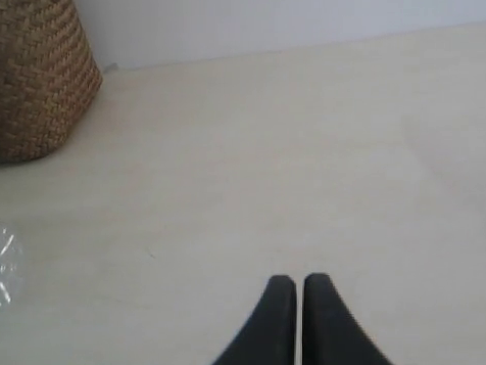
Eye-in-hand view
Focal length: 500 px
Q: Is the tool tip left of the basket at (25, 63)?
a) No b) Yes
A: a
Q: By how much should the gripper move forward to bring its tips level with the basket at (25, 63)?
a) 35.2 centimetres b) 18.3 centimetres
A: a
